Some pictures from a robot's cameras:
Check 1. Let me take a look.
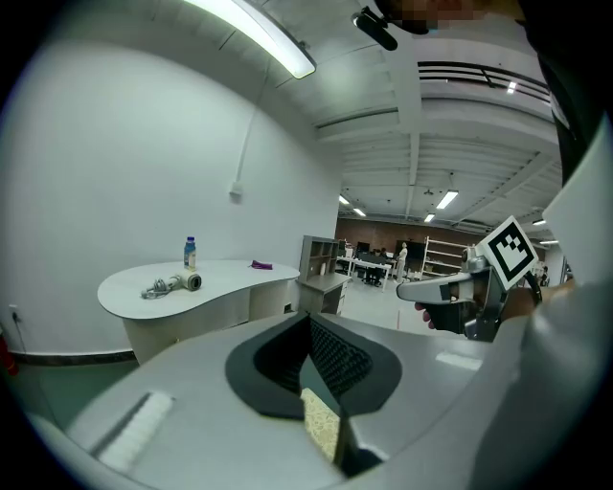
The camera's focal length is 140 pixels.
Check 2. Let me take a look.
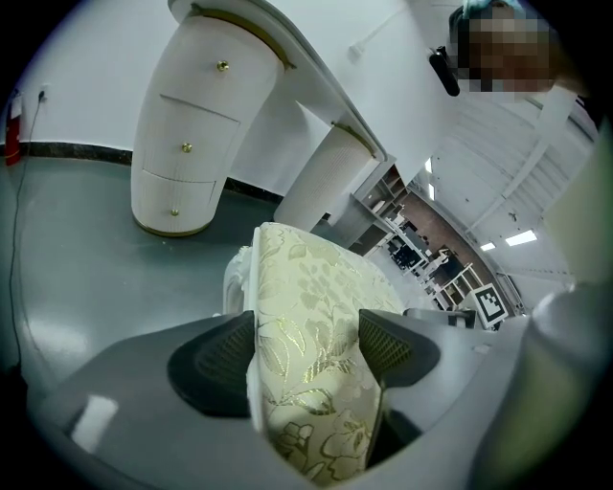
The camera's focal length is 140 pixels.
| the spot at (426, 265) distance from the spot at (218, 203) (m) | 6.0 |
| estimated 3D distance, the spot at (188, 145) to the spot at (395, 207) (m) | 2.4 |
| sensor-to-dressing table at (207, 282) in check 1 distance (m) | 0.6 |
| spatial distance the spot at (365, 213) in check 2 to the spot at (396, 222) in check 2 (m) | 3.2 |
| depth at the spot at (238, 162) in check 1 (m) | 1.0 |
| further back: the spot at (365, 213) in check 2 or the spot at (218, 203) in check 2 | spot at (365, 213) in check 2 |
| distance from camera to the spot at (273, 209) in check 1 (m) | 1.4 |
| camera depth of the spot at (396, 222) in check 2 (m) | 3.9 |
